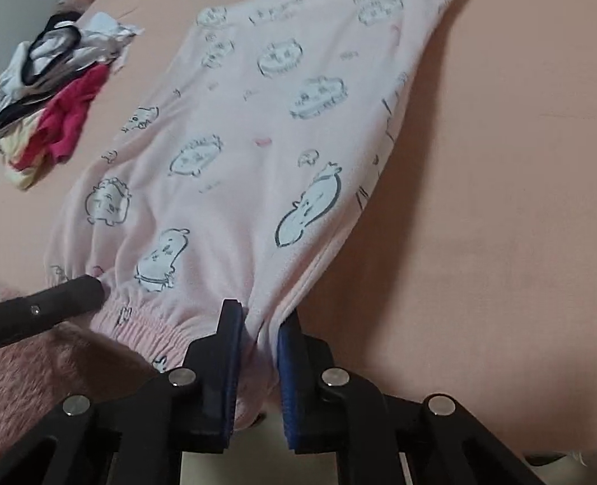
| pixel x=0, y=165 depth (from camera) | 583 millimetres |
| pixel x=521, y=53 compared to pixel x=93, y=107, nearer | Pixel x=521, y=53 |
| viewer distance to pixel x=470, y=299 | 152 millimetres |
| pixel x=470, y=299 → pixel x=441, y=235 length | 36 millimetres |
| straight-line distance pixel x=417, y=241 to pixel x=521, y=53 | 158 millimetres |
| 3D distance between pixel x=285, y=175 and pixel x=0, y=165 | 827 millimetres |
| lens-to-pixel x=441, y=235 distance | 169 millimetres |
